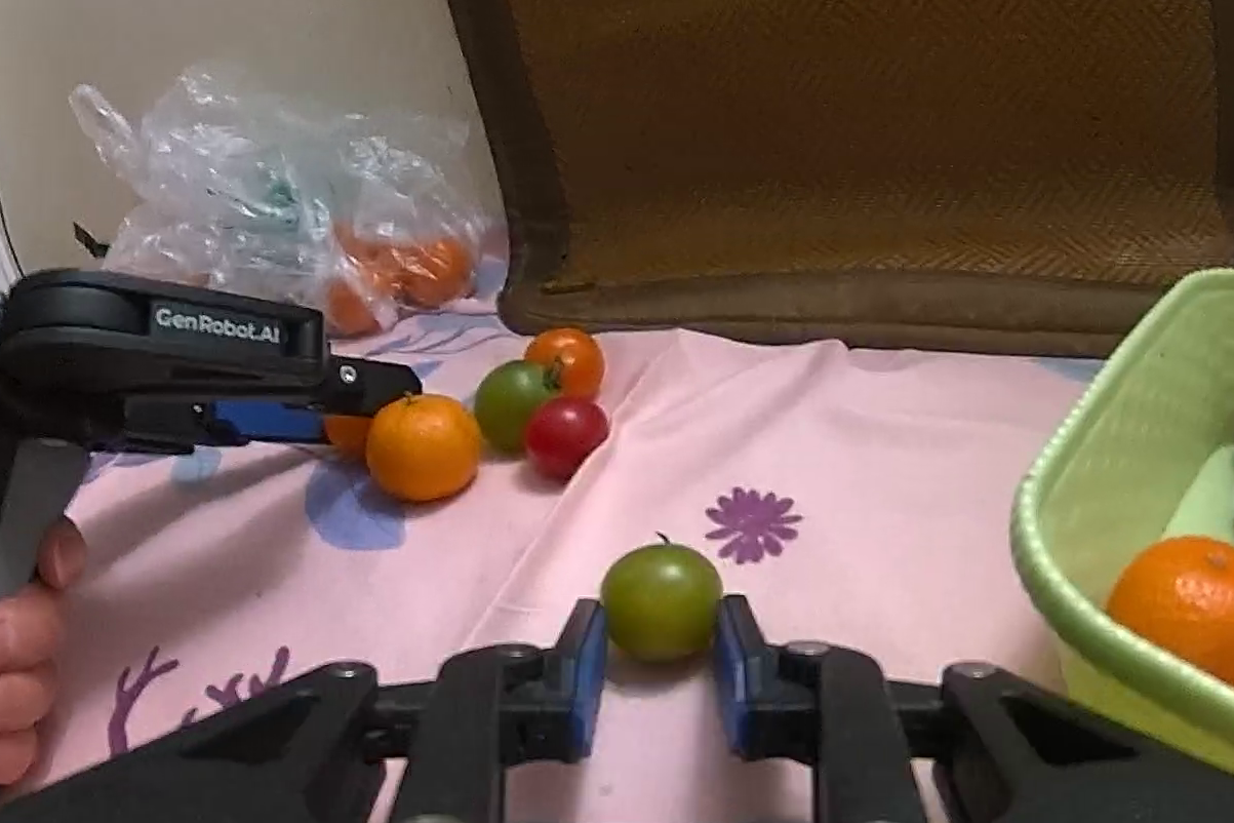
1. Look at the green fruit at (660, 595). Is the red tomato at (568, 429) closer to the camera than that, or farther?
Farther.
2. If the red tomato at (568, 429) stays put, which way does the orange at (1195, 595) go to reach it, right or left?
Left.
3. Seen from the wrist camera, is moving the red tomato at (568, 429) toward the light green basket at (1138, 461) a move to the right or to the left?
Right.
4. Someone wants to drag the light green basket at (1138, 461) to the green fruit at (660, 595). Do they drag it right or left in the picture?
Left.
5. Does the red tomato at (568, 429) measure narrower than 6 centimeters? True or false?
True.
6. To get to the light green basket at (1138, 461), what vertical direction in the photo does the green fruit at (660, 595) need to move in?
Up.
